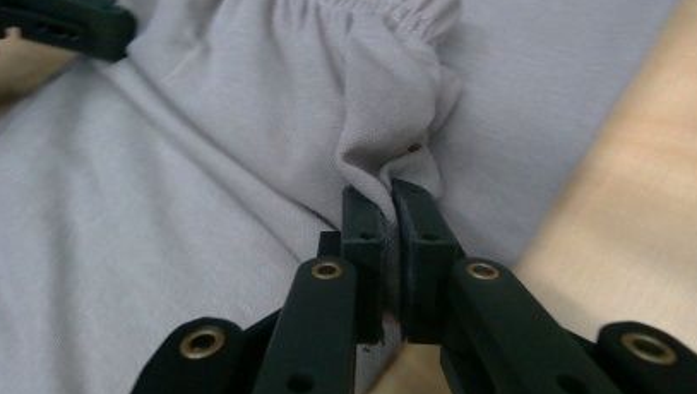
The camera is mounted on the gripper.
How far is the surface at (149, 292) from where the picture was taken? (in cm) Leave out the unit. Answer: 10.1
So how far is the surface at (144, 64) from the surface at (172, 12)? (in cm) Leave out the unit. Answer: 3.2
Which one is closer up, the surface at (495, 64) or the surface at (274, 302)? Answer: surface at (274, 302)
